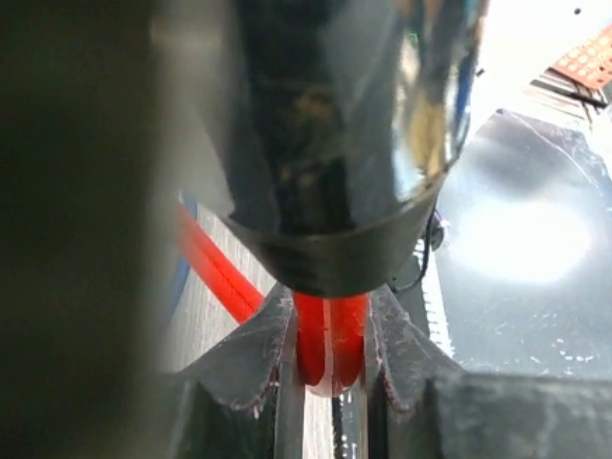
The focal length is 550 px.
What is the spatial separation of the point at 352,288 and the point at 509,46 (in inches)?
16.42

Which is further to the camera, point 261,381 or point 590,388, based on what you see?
point 261,381

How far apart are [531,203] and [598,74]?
1.365 ft

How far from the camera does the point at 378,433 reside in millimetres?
68

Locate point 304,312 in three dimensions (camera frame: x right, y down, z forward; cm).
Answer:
(0.0, 1.5, 10.1)

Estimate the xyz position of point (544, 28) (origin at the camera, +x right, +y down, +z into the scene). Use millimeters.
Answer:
(188, -158, 419)

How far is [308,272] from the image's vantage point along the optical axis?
0.079 m

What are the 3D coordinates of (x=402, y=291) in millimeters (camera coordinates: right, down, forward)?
(103, 66, 578)

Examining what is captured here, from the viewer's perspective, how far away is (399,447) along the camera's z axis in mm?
51

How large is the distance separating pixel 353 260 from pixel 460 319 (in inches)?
21.48

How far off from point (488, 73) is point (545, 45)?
5.0cm

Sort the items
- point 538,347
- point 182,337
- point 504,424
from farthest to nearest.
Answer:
point 538,347
point 182,337
point 504,424

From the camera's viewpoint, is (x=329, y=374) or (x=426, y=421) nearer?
(x=426, y=421)

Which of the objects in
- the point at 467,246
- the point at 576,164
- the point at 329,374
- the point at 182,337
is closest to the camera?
the point at 329,374

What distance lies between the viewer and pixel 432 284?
59.9cm

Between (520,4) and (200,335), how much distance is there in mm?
378

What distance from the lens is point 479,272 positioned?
0.638 meters

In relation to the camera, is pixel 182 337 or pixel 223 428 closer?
pixel 223 428

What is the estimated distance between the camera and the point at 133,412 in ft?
0.113

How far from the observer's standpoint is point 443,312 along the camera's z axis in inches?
23.00

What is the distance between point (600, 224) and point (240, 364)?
32.57 inches

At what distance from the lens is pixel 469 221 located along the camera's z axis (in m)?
0.679

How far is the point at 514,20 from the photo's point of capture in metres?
0.430
